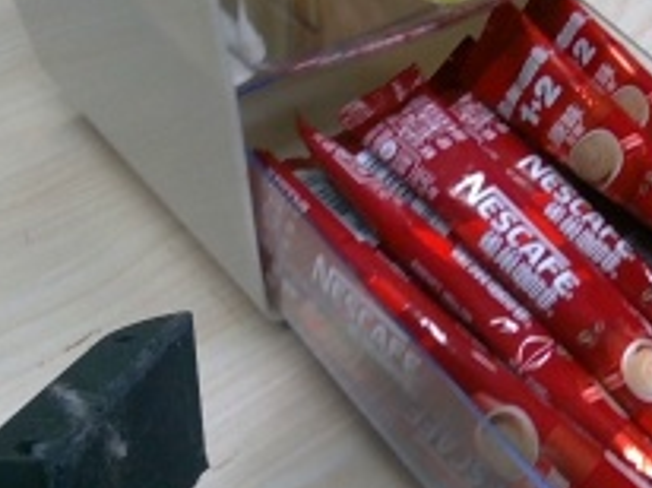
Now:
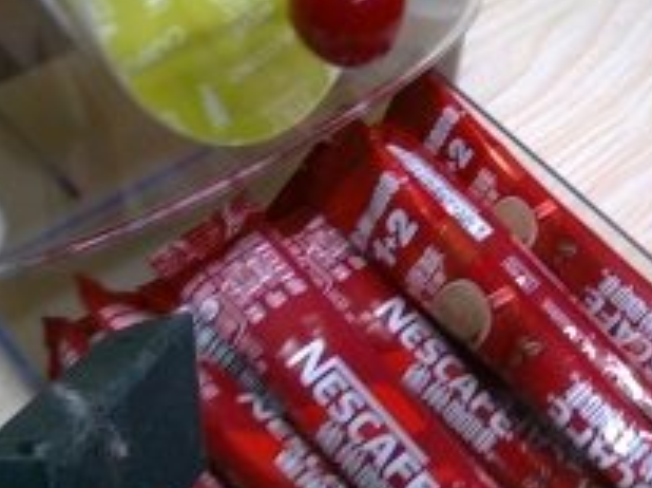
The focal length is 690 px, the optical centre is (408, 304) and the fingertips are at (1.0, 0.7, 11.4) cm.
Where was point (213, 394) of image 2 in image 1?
[400, 204]
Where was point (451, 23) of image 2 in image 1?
out of view
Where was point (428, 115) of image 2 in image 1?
[557, 19]
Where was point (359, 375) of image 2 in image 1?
[512, 199]
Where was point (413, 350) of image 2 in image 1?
[550, 192]
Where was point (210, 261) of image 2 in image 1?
[388, 115]
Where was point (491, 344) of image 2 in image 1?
[620, 183]
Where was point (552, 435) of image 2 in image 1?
out of view
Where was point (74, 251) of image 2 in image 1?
[320, 64]
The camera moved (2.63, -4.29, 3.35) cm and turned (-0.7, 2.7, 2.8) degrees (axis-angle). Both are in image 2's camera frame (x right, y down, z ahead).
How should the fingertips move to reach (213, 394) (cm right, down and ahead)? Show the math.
In image 1: (400, 204)
Lens distortion: small
Corrected for the turn = (400, 204) rotated by (0.7, -2.7, -2.8) degrees = (362, 196)
Shift in y = 196 - 394 = -198 px
Pixels from centre = 196 - 304 = -108 px
Depth = (focal length * move down - pixels from centre * move ahead) / shift = (690 * (-4.29) - (-108) * 3.35) / (-198) = (-2960.1 - (-361.8)) / (-198) = -2598.3 / (-198) = 13.1 cm
Right of the camera = (x - centre x) * depth / focal length = (213 - 408) * 13.1 / 690 = -3.7 cm
Down from the camera = (y - centre y) * depth / focal length = (394 - 304) * 13.1 / 690 = 1.7 cm
From the fingertips = (right, down, depth) - fingertips = (-3.7, 1.7, 13.1) - (1.0, 0.7, 11.4) = (-4.7, 1.0, 1.7) cm
Is that point where the fingertips would close? maybe
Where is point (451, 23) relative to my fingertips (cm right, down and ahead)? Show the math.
In image 1: out of view, so can't triangulate
Depth ~ 14.9 cm
Right of the camera = (x - centre x) * depth / focal length = (451 - 408) * 14.9 / 690 = 0.9 cm
Down from the camera = (y - centre y) * depth / focal length = (23 - 304) * 14.9 / 690 = -6.1 cm
From the fingertips = (right, down, depth) - fingertips = (0.9, -6.1, 14.9) - (1.0, 0.7, 11.4) = (-0.1, -6.8, 3.5) cm
Is that point where the fingertips would close? no
